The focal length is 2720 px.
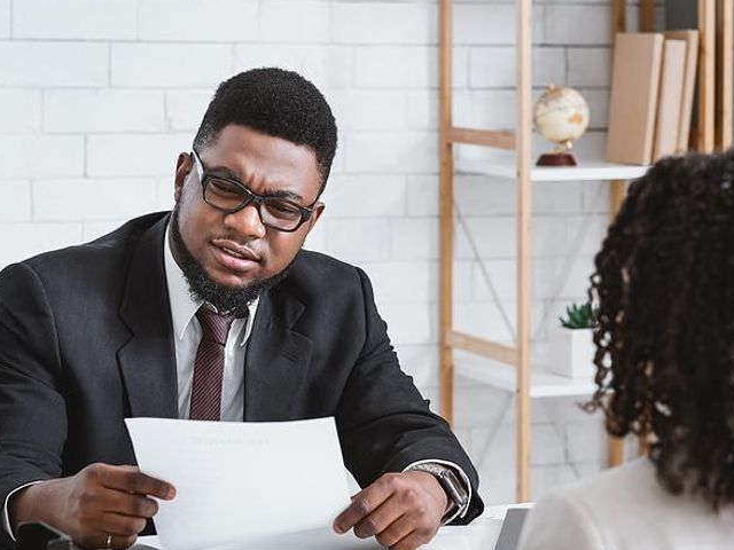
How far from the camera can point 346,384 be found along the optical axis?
3.98 metres

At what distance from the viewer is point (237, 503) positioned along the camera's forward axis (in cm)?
309

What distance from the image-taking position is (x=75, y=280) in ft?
12.2

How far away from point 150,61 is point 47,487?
2.48 metres

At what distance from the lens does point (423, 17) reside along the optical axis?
586 cm

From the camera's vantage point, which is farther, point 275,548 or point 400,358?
point 400,358

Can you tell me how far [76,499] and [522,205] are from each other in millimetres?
2499

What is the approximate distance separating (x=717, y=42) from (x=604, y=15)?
45 cm

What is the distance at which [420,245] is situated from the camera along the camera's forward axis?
19.5 feet

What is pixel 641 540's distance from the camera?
6.31 ft

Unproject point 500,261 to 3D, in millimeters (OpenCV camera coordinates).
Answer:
(299, -30, 6083)

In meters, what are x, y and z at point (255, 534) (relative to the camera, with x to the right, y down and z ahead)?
(-0.13, 0.30, 3.13)

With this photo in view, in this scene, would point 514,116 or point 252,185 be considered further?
point 514,116

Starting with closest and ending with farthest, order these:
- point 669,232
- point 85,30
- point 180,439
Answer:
point 669,232, point 180,439, point 85,30

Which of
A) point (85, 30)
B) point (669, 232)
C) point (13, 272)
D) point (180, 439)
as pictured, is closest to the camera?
point (669, 232)

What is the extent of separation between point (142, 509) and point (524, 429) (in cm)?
263

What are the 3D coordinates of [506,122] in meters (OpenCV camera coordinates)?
(0.31, -0.34, 6.06)

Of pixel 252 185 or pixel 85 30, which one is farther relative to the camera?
pixel 85 30

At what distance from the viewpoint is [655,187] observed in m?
2.01

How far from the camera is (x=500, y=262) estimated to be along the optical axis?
6083mm

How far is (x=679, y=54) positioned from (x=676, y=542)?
3.81m

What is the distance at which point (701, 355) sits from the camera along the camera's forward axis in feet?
6.23

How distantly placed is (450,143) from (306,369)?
2.06 m
